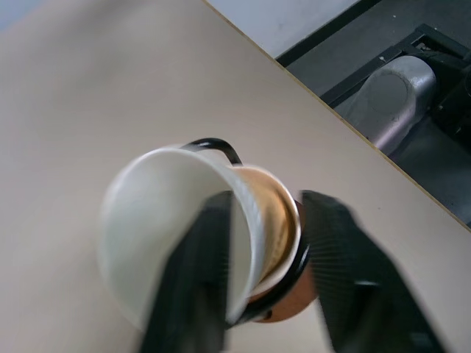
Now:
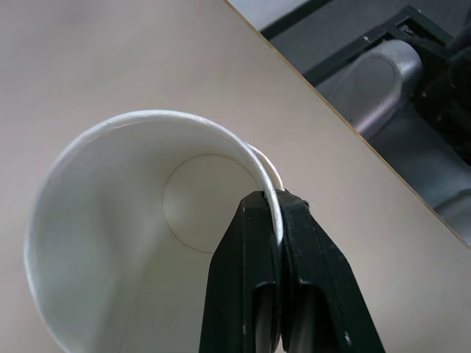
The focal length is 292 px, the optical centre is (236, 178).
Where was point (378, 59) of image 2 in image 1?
[389, 75]
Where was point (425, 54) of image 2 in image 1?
[438, 67]
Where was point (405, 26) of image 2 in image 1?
[422, 44]
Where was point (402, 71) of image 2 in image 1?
[416, 85]
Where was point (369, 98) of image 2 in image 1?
[384, 114]
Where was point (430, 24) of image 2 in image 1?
[447, 40]
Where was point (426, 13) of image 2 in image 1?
[442, 30]
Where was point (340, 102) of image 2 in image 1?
[355, 120]
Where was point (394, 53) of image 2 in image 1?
[405, 68]
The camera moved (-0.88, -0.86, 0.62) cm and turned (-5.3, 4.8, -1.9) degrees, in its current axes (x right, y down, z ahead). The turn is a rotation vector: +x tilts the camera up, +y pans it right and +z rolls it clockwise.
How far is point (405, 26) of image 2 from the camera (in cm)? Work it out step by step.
Match in image 1: (422, 44)
Lens distortion: small
Without the rotation = (422, 44) rotated by (5.3, -4.8, 1.9) degrees = (401, 23)
Disparity in x = 401 - 405 = -4 px, too small to triangulate
Estimated depth: about 97.9 cm
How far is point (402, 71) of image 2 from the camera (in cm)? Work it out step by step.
Match in image 1: (416, 85)
Lens distortion: small
Without the rotation = (416, 85) rotated by (5.3, -4.8, 1.9) degrees = (392, 65)
Disparity in x = 392 - 402 = -10 px
Pixels from centre = 392 - 236 = 156 px
Depth = (focal length * move right - pixels from centre * move ahead) / disparity = (292 * (-0.88) - 156 * 0.62) / (-10) = (-256.96 - 96.72) / (-10) = -353.68 / (-10) = 35.4 cm
